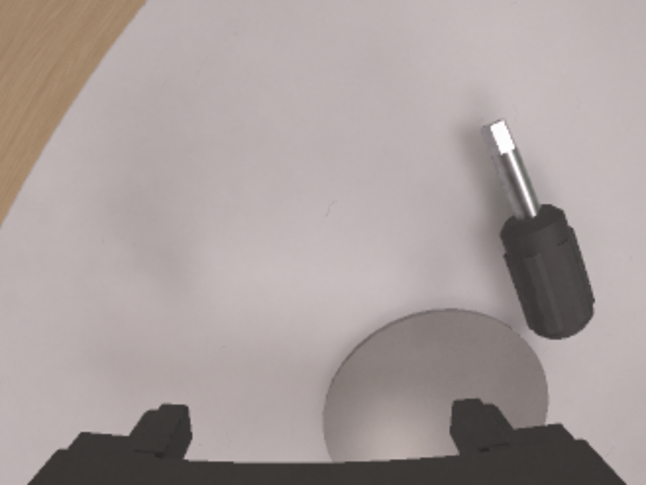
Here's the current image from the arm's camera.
Q: From the jaws, how far left or right is the screwdriver, in inches? A rough figure will do.
A: Right: 3 inches
Q: Gripper-frame vertical error to the screwdriver, in inches? A rough figure will do.
A: Up: 2 inches
Q: Is the gripper to the left of the coaster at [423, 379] in the image?
A: Yes
Q: If I wanted my jaws lined up with point [65, 385], how far would I slide sideways, in inches? A rough figure will do.
A: Left: 4 inches
Q: Tell me how to nudge the arm so it's aiming right at point [201, 14]. Give it in inches. A rough figure will do.
A: Left: 2 inches and up: 5 inches
Q: how far is point [65, 385] in front of gripper along the direction its pointing
Give it in inches. A rough figure will do.
A: 2 inches
